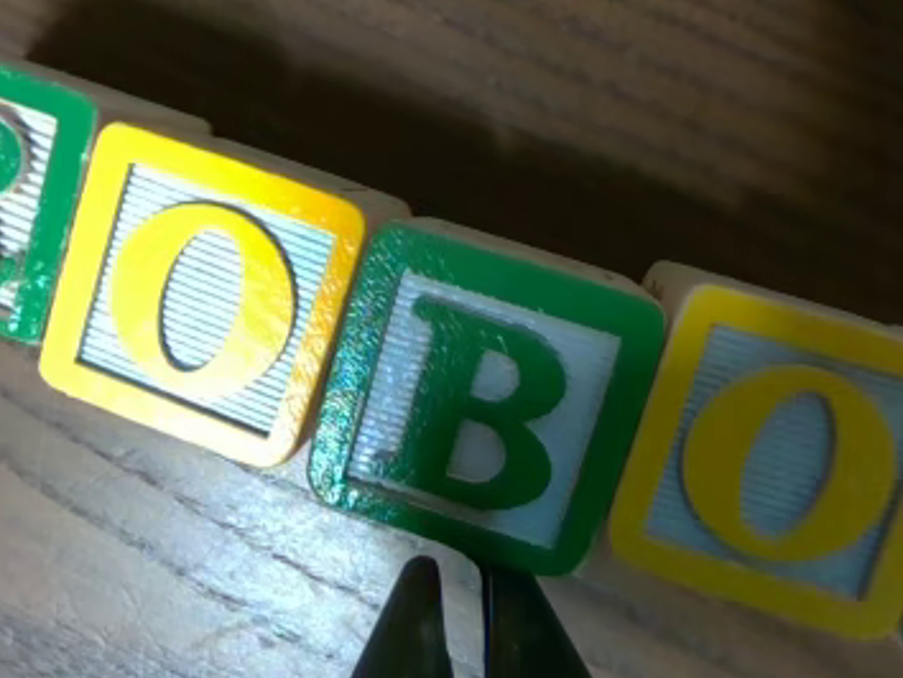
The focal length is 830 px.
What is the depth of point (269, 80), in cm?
11.1
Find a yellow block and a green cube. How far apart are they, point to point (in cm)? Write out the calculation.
Yellow block: pixel (866, 490), depth ≈ 7.8 cm
Green cube: pixel (503, 340), depth ≈ 8.1 cm
Gap across the image ≈ 3.7 cm
Depth gap = 8.1 − 7.8 = 0.3 cm
Total distance = √(gap across the image² + depth gap²) = √(3.7² + 0.3²) = 3.7 cm
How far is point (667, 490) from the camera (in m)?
0.08
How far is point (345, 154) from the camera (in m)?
0.11
